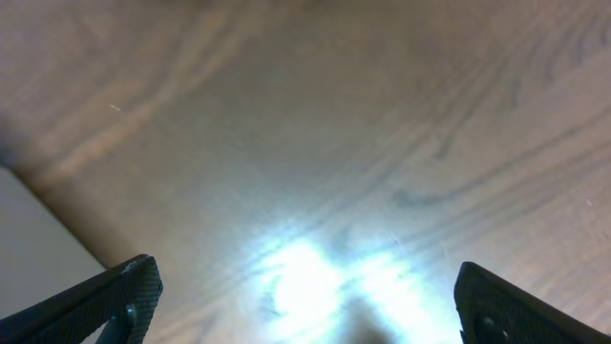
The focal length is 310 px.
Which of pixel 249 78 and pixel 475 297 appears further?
pixel 249 78

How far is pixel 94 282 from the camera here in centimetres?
7.2

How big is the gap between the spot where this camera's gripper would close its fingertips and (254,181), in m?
0.19

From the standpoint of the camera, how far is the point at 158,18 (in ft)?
0.81

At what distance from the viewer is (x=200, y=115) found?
0.27m

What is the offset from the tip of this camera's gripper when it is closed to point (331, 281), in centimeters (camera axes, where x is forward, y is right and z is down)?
(20.6, 2.8, 7.3)

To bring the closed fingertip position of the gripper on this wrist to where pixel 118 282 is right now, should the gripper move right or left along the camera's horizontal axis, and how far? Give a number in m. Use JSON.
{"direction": "left", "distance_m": 0.045}

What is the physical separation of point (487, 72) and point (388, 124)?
0.10 m

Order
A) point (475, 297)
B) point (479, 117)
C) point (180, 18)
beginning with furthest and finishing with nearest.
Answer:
1. point (479, 117)
2. point (180, 18)
3. point (475, 297)

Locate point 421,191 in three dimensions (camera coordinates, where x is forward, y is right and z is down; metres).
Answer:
(0.284, 0.109, 0.019)

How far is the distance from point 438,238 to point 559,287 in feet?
0.46

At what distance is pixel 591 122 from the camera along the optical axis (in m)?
0.27

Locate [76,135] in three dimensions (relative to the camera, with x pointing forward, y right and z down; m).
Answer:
(0.266, -0.196, -0.031)

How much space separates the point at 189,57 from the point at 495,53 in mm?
256

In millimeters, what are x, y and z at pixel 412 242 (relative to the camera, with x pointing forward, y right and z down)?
(294, 105, 68)

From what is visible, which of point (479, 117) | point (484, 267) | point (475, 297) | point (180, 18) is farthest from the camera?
point (484, 267)

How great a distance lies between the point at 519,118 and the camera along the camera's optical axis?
0.27 metres

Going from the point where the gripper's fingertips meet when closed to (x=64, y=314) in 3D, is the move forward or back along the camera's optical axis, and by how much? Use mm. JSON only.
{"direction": "back", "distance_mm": 35}

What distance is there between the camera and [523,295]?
7.1 centimetres

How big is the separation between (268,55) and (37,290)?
25.0cm

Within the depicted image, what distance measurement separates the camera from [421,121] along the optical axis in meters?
0.27

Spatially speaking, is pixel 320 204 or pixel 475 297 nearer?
pixel 475 297

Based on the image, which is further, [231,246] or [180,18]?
[231,246]

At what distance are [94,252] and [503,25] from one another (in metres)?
0.41

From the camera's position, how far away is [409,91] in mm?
265

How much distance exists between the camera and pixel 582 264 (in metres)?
0.30

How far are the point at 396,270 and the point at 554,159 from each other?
0.579 feet
